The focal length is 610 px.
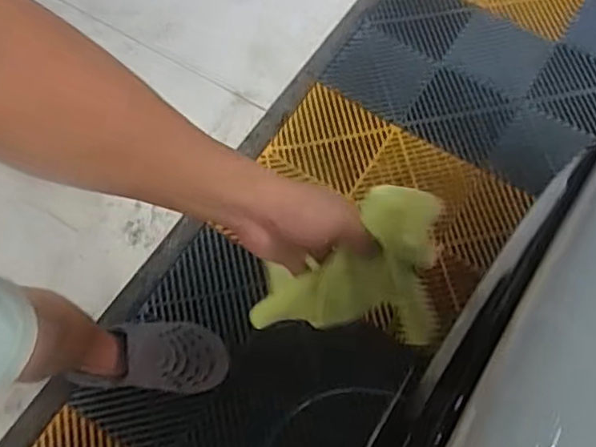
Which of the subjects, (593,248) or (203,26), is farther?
(203,26)

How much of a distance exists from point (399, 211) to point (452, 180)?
2.314 ft

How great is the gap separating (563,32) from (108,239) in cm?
108.7

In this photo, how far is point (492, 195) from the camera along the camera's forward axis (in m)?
1.19

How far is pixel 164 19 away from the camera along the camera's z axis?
1.43 m

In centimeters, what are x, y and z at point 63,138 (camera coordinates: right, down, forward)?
(-14.6, -5.3, 38.5)

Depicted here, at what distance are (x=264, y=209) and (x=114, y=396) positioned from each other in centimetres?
68.8

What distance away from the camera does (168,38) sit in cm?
141.5

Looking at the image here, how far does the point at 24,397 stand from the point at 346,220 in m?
0.77

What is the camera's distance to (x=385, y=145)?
1.24 meters

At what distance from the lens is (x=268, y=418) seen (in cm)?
98.9

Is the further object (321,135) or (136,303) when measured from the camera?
(321,135)

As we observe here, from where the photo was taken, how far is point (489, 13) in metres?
1.38

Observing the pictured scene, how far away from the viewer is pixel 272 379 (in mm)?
1001

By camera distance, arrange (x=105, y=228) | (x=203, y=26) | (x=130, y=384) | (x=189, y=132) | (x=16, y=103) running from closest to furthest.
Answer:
1. (x=16, y=103)
2. (x=189, y=132)
3. (x=130, y=384)
4. (x=105, y=228)
5. (x=203, y=26)

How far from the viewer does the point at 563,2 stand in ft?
4.59

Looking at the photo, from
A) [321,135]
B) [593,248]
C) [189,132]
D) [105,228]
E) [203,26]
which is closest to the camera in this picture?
[593,248]

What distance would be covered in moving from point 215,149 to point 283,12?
1.04m

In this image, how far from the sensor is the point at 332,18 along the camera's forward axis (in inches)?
53.56

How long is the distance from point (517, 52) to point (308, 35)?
1.529ft

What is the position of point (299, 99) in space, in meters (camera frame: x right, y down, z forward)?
(0.003, -0.262, 1.290)

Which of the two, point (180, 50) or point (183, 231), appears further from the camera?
point (180, 50)

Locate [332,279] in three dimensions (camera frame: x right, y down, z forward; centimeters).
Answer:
(3.1, 5.0, 54.1)
